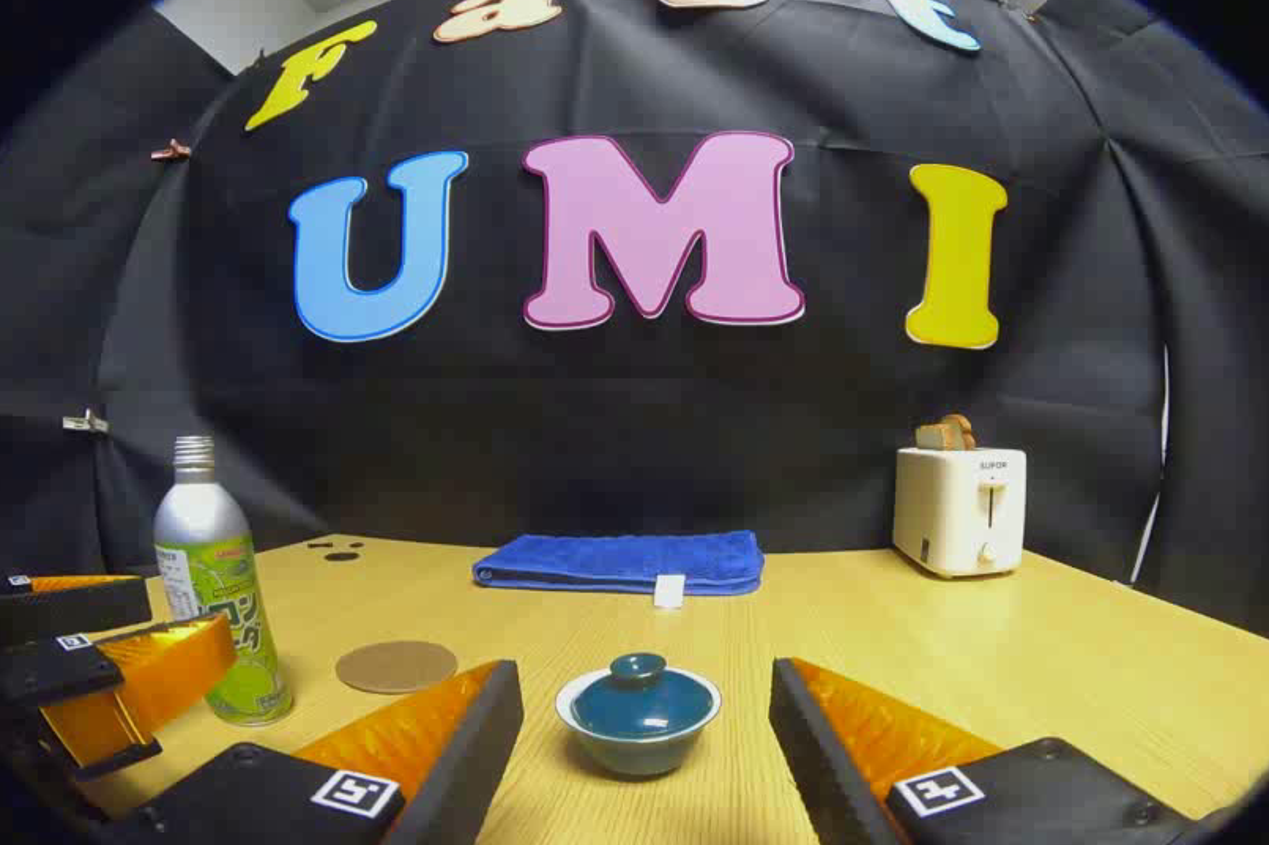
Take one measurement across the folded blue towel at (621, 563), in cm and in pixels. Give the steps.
Physical span ≈ 35.2 cm
Endpoints: (476, 563), (760, 563)
Span in the image = 760 - 476 = 284 px
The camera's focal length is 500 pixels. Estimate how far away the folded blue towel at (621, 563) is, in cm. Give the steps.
Depth = focal length · physical span / span in the image = 500 · 35.2 / 284 = 62.0 cm
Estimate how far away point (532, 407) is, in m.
0.697
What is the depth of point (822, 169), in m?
0.560
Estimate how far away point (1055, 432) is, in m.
0.571
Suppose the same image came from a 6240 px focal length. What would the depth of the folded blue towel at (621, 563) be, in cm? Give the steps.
Depth = focal length · physical span / span in the image = 6240 · 35.2 / 284 = 773.4 cm
